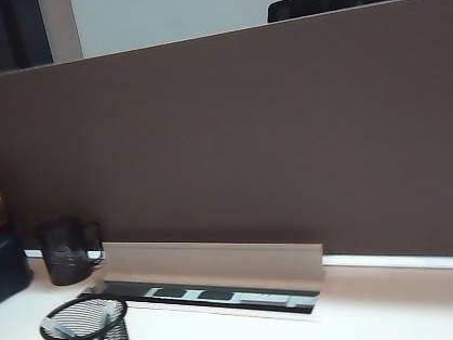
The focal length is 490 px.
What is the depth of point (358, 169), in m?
0.643
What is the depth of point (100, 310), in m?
0.544
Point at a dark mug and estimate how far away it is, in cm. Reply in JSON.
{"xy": [65, 247], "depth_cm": 81.8}
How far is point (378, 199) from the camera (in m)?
0.648
